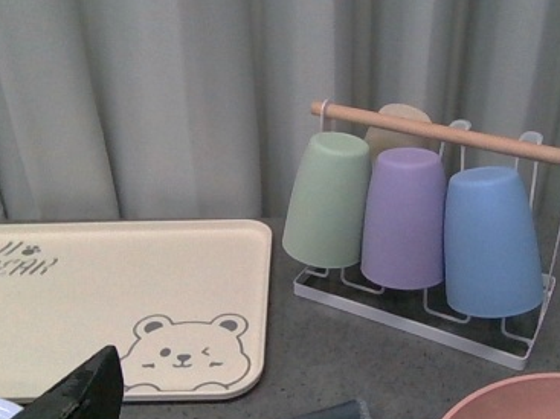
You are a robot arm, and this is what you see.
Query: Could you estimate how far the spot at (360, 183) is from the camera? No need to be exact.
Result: I'd say 53 cm.
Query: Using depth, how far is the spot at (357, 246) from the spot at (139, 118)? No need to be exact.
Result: Approximately 31 cm.
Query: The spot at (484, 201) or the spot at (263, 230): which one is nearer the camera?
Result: It looks like the spot at (484, 201) is nearer.
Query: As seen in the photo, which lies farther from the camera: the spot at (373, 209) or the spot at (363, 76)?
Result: The farther one is the spot at (363, 76).
